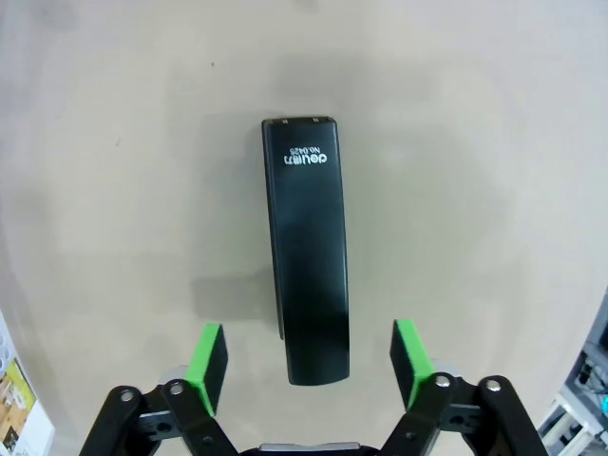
Question: Is the black stapler farther from the camera than pixel (503, 258), or is it the other way around?
Answer: pixel (503, 258)

Question: If I drew a straight line from pixel (418, 257) to pixel (48, 16), how long would it be (centimetres)?
Answer: 25.0

